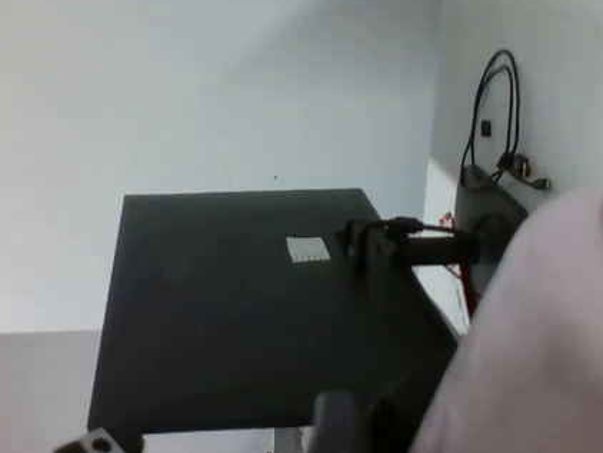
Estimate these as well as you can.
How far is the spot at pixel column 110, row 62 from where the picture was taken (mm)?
1042
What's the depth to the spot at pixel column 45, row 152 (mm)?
1080
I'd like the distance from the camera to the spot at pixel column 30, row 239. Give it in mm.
1133
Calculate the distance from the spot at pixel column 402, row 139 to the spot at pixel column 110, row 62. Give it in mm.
393
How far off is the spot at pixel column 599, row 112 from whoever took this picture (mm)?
722
